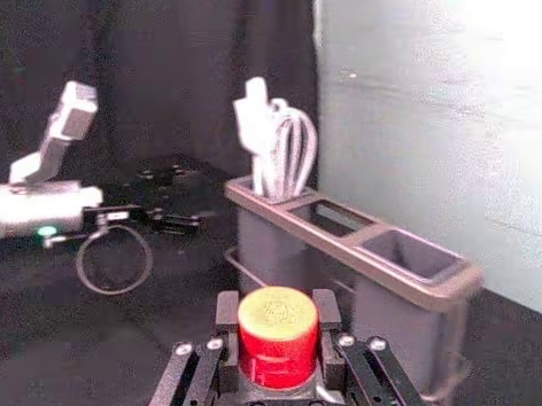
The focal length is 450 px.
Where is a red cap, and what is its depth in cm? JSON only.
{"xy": [277, 317], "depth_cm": 12.5}
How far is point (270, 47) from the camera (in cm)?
102.7
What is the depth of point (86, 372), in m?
0.42
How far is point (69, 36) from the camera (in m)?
0.84
